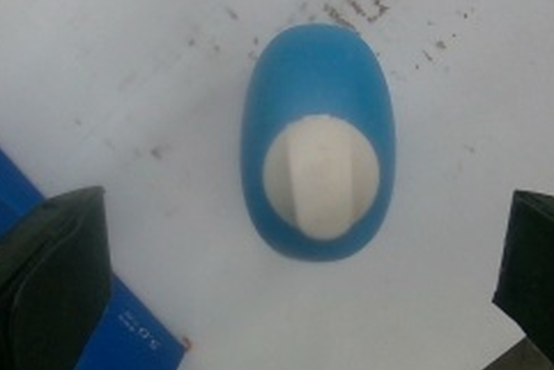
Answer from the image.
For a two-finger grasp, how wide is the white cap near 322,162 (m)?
0.032 m
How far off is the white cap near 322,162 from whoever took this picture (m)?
0.133 m
